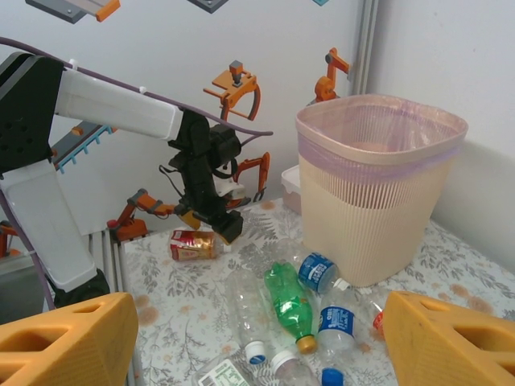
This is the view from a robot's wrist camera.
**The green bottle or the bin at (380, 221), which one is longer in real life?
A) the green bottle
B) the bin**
B) the bin

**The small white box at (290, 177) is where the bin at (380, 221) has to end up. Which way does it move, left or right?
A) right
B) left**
B) left

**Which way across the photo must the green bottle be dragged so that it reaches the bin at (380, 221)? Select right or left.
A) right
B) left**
A) right

